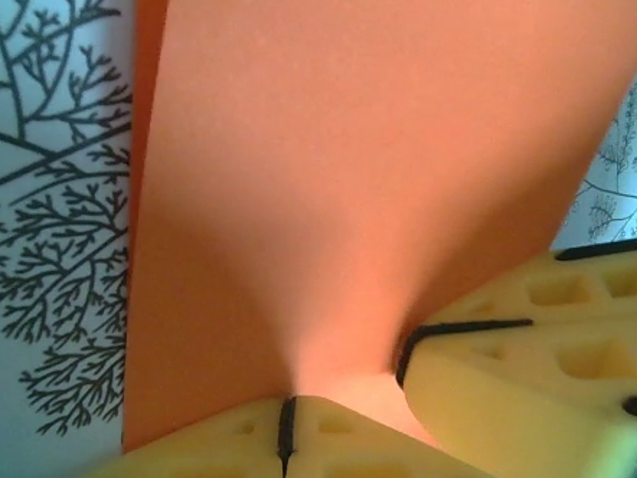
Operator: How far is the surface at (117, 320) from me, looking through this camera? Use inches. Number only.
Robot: 2.6
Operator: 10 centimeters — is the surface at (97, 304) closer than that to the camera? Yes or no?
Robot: yes
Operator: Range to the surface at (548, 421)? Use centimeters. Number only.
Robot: 8.6
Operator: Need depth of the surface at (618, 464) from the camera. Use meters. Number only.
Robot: 0.081
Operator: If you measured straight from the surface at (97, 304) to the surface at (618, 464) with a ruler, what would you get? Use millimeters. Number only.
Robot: 72
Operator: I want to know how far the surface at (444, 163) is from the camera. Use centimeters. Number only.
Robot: 9.4
